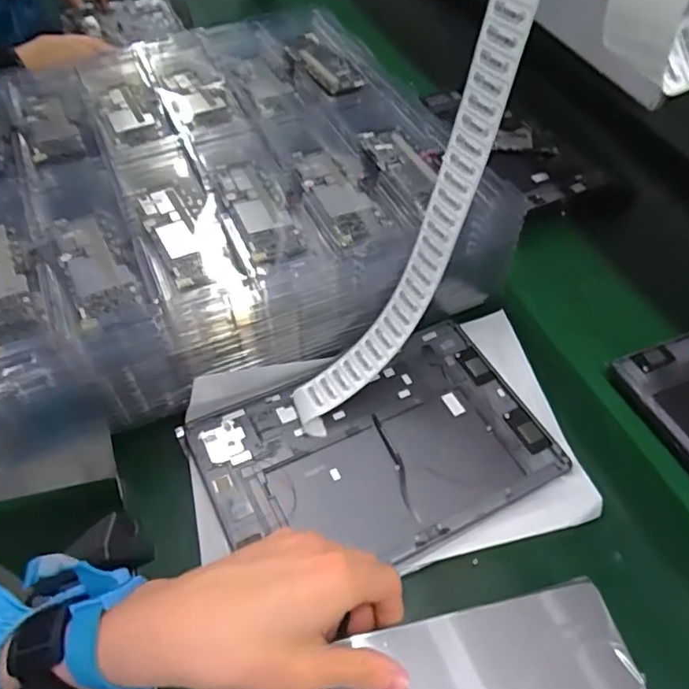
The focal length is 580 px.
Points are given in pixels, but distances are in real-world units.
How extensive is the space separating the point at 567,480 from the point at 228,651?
282mm

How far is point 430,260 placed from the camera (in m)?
0.411

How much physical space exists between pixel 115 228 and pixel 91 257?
0.116 ft

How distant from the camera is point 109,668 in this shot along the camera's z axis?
0.259 meters

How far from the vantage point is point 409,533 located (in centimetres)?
40.2

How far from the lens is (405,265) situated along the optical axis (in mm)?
432

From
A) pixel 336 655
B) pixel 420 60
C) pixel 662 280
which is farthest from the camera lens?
pixel 420 60

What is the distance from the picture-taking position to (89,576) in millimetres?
284

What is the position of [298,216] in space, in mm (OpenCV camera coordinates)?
(-38, -104, 475)

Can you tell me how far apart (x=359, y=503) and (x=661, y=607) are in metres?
0.216

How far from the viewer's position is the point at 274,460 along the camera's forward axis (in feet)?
1.415

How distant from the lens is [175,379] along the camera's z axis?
0.416 meters

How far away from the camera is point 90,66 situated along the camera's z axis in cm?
60.9

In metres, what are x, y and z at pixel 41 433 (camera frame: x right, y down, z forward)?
(-0.221, 0.065, 0.412)

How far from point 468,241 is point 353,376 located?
0.137m

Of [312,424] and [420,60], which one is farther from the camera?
[420,60]

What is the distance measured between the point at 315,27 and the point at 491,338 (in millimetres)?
399

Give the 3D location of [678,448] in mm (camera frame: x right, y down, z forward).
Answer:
(261, 82, 455)

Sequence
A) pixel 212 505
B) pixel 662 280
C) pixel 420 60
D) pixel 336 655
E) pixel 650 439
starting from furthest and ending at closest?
pixel 420 60, pixel 662 280, pixel 650 439, pixel 212 505, pixel 336 655

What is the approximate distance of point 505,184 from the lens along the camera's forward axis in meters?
0.467

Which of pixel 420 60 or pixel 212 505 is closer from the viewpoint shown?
pixel 212 505

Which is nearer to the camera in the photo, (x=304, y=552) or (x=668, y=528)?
(x=304, y=552)

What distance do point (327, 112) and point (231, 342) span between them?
265 mm
